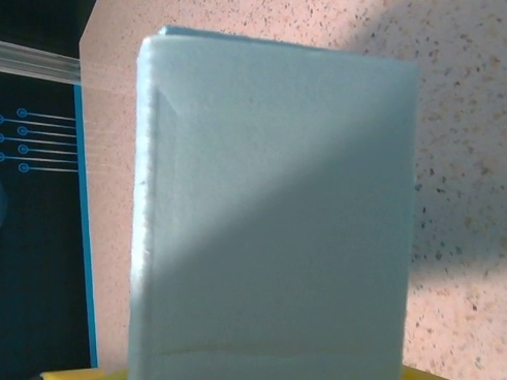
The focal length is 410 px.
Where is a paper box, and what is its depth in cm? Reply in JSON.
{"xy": [270, 203], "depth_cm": 5.8}
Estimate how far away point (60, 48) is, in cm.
78.2
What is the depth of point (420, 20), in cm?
19.5
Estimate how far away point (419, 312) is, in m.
0.196
